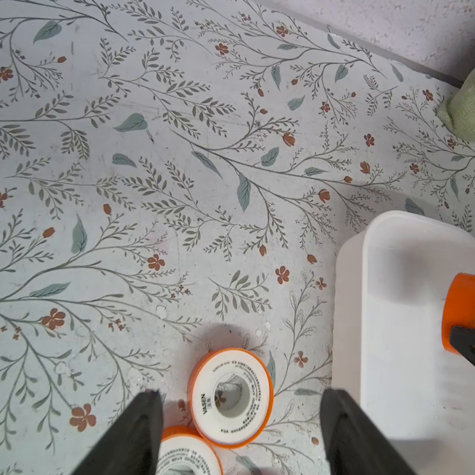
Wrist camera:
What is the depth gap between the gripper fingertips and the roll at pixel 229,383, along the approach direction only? 0.121 m more.
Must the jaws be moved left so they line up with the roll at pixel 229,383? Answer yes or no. yes
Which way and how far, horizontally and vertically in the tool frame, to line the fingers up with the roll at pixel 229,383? Move the gripper 0.017 m left and 0.141 m down.
